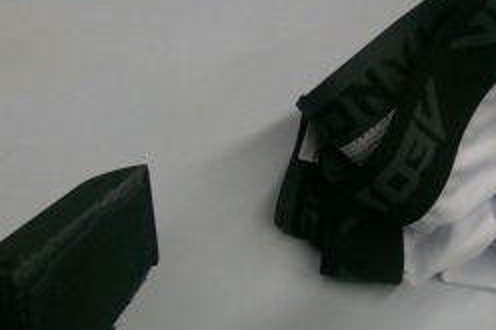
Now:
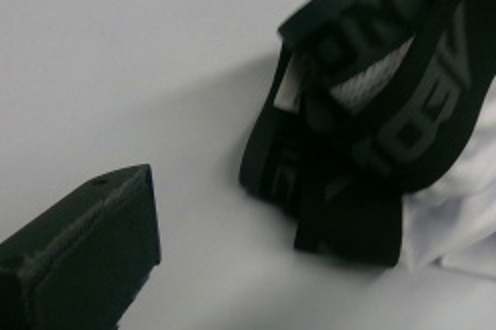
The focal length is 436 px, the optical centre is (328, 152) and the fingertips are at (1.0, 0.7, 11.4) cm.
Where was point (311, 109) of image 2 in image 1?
[325, 162]
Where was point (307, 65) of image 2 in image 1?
[320, 130]
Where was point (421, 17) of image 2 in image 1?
[401, 90]
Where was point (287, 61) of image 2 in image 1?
[305, 125]
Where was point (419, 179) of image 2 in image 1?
[409, 214]
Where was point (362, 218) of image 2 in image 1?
[371, 246]
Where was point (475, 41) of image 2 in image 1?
[445, 105]
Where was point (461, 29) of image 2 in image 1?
[433, 97]
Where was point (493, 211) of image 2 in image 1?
[478, 233]
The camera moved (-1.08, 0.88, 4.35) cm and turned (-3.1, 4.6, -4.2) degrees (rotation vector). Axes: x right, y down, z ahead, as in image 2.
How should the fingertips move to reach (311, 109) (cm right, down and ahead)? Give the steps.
In image 1: (325, 162)
Lens distortion: small
With the camera's turn undone = (325, 162) rotated by (3.1, -4.6, 4.2) degrees = (290, 137)
Shift in y = 137 - 109 = 28 px
Pixels from centre = 137 - 152 = -15 px
Depth = (focal length * move down - pixels from centre * move ahead) / shift = (436 * 0.88 - (-15) * 4.35) / 28 = (383.68 - (-65.25)) / 28 = 448.93 / 28 = 16.0 cm
Right of the camera = (x - centre x) * depth / focal length = (311 - 328) * 16.0 / 436 = -0.6 cm
Down from the camera = (y - centre y) * depth / focal length = (109 - 152) * 16.0 / 436 = -1.6 cm
Offset = (right, down, depth) - fingertips = (-0.6, -1.6, 16.0) - (1.0, 0.7, 11.4) = (-1.6, -2.3, 4.6) cm
Between the fingers? no
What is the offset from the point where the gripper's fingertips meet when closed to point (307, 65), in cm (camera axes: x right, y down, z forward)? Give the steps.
In image 1: (320, 130)
Lens distortion: small
With the camera's turn undone = (320, 130) rotated by (3.1, -4.6, 4.2) degrees = (287, 104)
Shift in y = 104 - 65 = 39 px
Pixels from centre = 104 - 152 = -48 px
Depth = (focal length * move down - pixels from centre * move ahead) / shift = (436 * 0.88 - (-48) * 4.35) / 39 = (383.68 - (-208.8)) / 39 = 592.48 / 39 = 15.2 cm
Right of the camera = (x - centre x) * depth / focal length = (307 - 328) * 15.2 / 436 = -0.7 cm
Down from the camera = (y - centre y) * depth / focal length = (65 - 152) * 15.2 / 436 = -3.0 cm
Offset = (right, down, depth) - fingertips = (-0.7, -3.0, 15.2) - (1.0, 0.7, 11.4) = (-1.7, -3.7, 3.8) cm
Between the fingers? no
